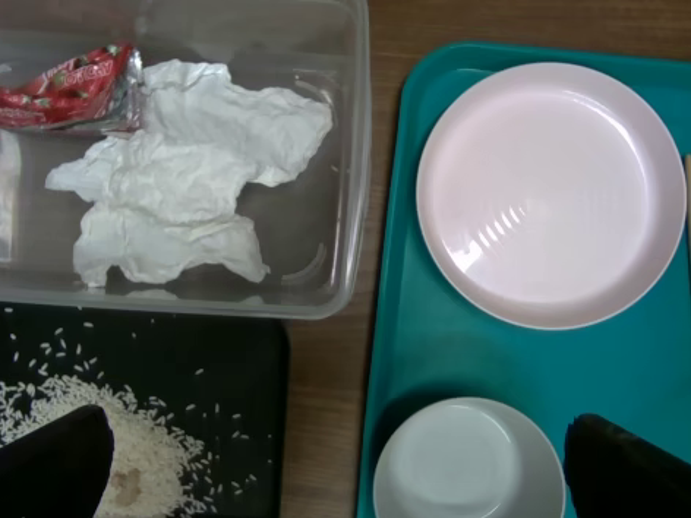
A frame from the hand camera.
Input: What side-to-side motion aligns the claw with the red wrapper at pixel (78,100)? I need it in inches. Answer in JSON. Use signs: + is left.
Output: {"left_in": 7.0}
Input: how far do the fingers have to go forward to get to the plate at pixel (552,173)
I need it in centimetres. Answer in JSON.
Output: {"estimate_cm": 27.1}
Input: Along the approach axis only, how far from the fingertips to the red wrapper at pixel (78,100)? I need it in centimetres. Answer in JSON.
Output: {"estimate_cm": 26.3}
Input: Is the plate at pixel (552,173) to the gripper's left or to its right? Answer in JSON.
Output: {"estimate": "right"}
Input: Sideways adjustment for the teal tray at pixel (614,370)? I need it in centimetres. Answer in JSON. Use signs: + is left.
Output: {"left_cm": -20.0}
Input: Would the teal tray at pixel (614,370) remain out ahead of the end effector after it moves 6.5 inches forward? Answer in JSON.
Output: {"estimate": true}
